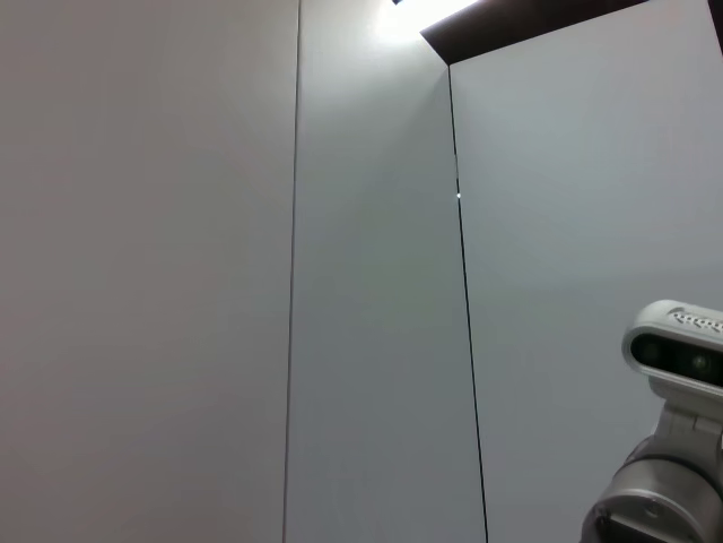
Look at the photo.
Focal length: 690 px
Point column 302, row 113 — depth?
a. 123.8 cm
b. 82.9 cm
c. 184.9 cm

b

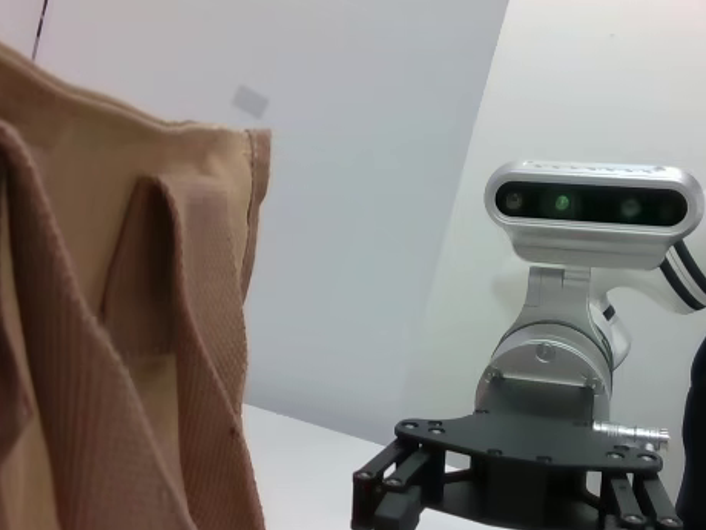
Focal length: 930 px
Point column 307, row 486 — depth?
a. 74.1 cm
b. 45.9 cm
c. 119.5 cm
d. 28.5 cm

a

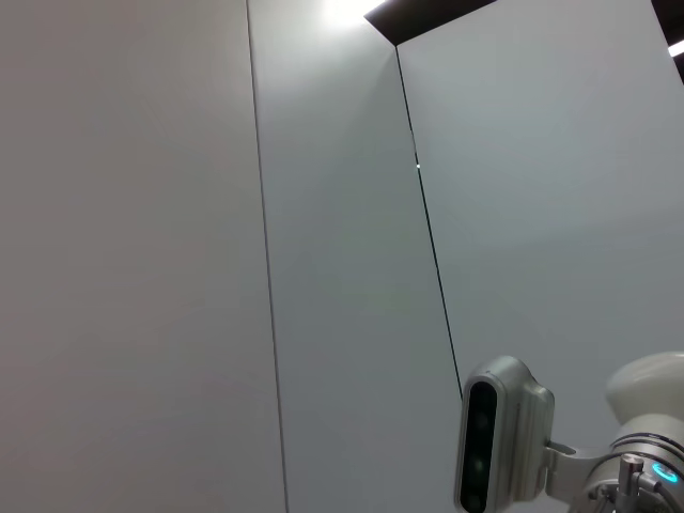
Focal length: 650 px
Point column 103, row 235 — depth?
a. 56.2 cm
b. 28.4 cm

a

